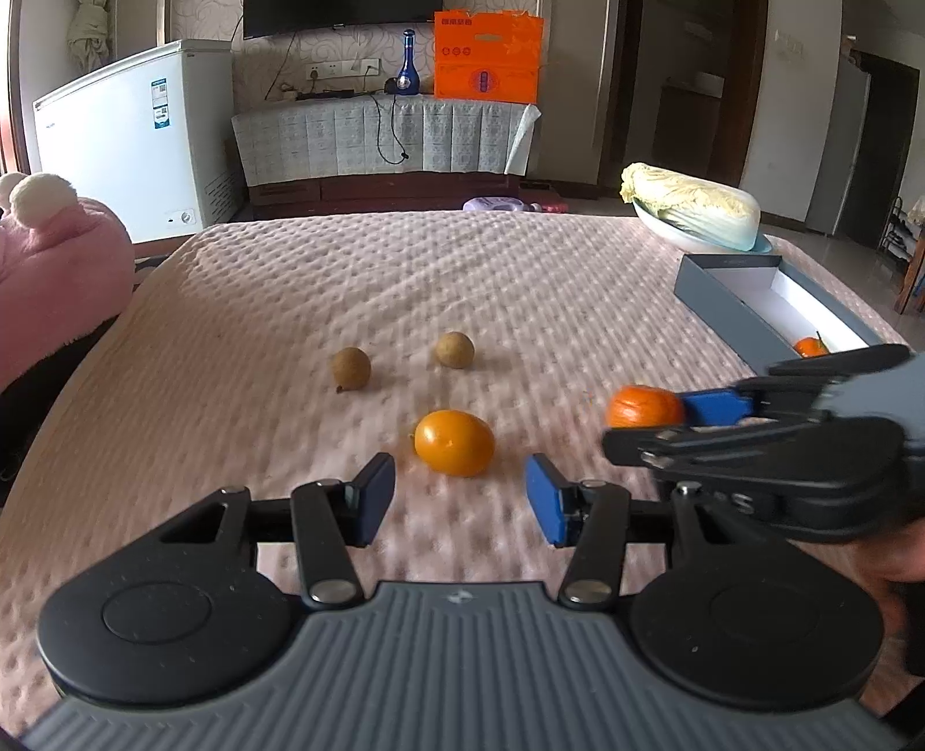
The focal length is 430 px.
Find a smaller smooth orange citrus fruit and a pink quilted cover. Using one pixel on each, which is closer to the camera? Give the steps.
Smaller smooth orange citrus fruit: at (454, 442), depth ≈ 20.0 cm
Pink quilted cover: at (210, 387), depth ≈ 24.9 cm
Depths: 20.0 < 24.9
Closer: smaller smooth orange citrus fruit
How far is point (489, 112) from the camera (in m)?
1.49
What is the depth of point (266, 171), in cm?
153.6
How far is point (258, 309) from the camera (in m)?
0.32
